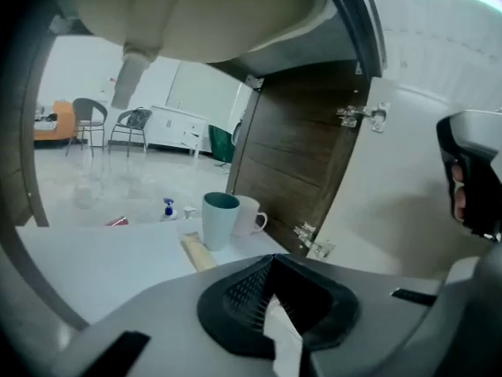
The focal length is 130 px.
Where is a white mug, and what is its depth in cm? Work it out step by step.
Pixel: (245, 226)
Endpoints: (249, 235), (252, 198)
Span in pixels = √((252 - 249)² + (235 - 198)²) = 37 px
Real span ≈ 10.1 cm
Depth = focal length × real span / span in pixels = 130 × 10.1 / 37 = 35.5 cm
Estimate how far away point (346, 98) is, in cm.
23.2
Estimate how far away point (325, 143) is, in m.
0.278
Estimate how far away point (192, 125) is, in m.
2.062
